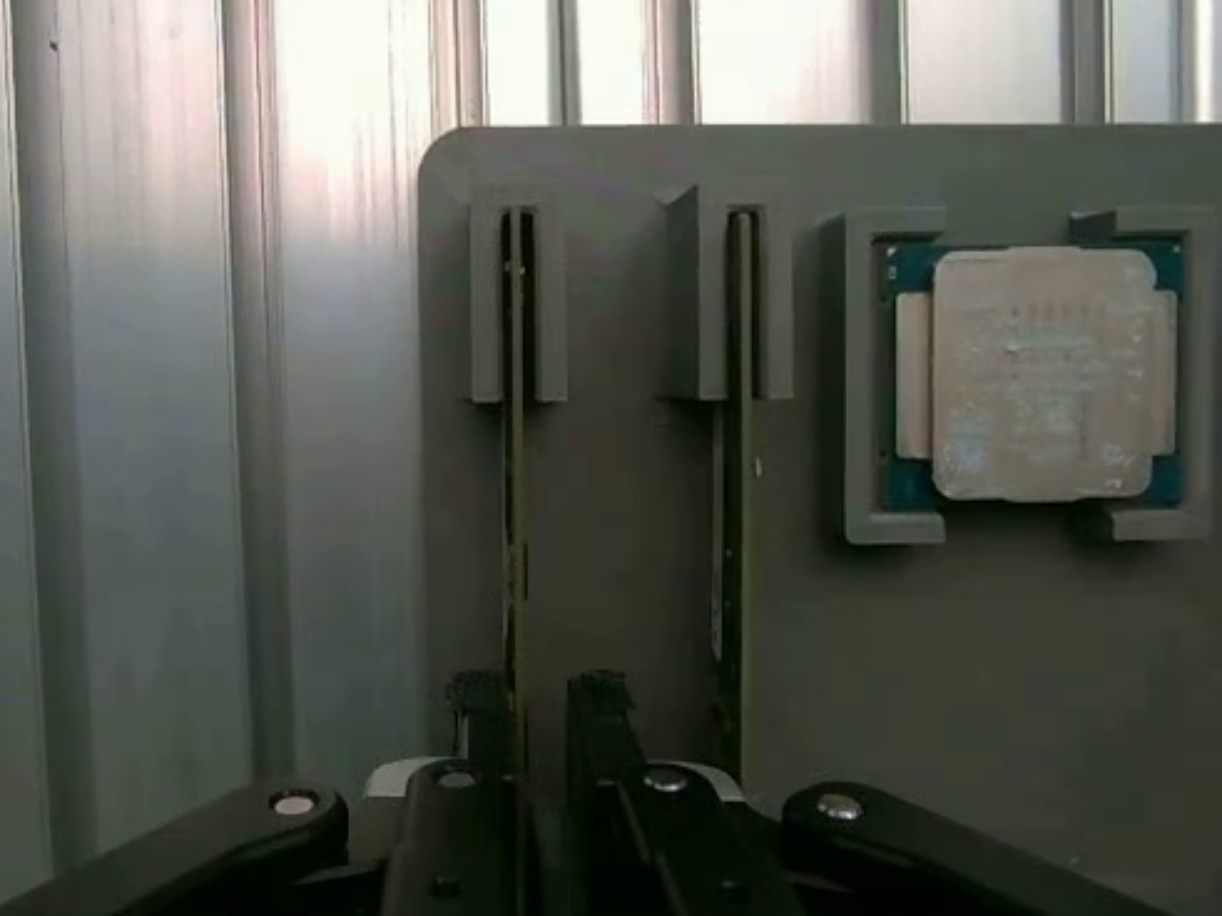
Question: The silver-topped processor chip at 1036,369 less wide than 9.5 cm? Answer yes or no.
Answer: yes

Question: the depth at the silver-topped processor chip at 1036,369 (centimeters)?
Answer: It's roughly 16.6 cm from the lens.

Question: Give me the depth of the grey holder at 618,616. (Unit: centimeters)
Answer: The depth is 18.0 cm.

